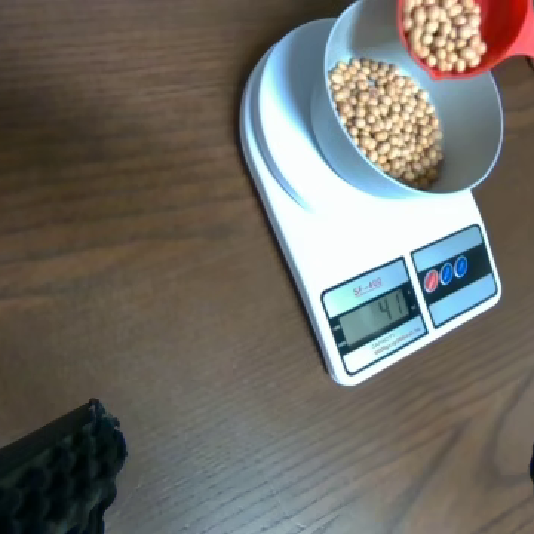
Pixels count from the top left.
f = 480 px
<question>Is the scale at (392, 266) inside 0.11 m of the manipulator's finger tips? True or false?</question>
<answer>false</answer>
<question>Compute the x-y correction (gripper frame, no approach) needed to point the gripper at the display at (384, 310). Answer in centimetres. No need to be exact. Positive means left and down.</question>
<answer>[-3, 9]</answer>
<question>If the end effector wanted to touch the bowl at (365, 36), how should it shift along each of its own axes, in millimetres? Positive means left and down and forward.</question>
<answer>[-21, -70, 256]</answer>
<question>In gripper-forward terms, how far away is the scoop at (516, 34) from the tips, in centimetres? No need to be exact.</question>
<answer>19</answer>
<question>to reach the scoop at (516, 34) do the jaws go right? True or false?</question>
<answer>true</answer>
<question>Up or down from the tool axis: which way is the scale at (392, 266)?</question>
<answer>down</answer>
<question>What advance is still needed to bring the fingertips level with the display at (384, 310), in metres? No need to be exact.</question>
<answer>0.20</answer>
